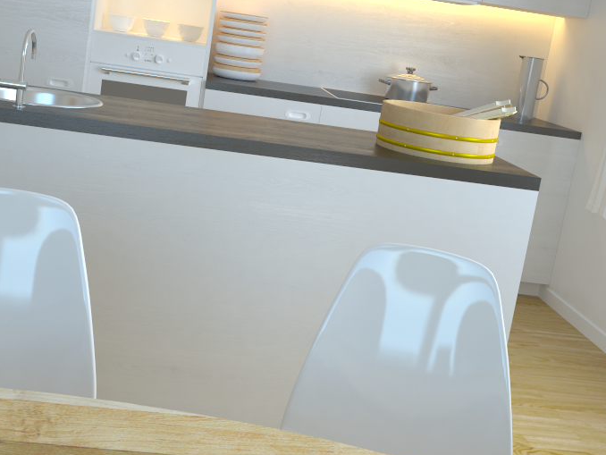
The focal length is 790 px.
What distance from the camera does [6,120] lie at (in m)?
2.10

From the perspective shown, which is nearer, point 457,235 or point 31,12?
point 457,235

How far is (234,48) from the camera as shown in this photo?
4.18 meters

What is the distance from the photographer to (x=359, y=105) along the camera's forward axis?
404cm

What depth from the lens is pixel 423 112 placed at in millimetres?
2364

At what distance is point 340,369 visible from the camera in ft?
5.09

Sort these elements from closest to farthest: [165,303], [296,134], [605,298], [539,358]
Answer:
[165,303] → [296,134] → [539,358] → [605,298]

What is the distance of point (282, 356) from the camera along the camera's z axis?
2387mm

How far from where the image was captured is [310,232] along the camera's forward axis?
230 cm

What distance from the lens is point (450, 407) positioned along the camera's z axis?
1522 millimetres

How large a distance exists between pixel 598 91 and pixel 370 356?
3050 millimetres

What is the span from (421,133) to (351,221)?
0.35m

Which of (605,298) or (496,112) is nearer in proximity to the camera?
(496,112)

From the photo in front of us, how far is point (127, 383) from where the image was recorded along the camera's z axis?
2348 mm

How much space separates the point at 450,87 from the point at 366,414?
3.42m

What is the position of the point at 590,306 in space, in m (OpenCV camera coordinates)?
(1.41, 0.38, 4.00)

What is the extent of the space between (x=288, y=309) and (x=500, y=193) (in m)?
0.71

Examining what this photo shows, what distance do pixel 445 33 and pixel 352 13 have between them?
1.85 feet

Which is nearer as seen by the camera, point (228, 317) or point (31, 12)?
point (228, 317)

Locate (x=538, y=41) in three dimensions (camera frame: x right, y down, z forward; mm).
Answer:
(1395, -1102, 4669)

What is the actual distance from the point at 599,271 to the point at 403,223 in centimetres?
200

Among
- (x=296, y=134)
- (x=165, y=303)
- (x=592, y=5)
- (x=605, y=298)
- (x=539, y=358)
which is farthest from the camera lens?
(x=592, y=5)

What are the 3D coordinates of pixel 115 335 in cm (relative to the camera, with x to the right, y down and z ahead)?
(-54, 31, 231)
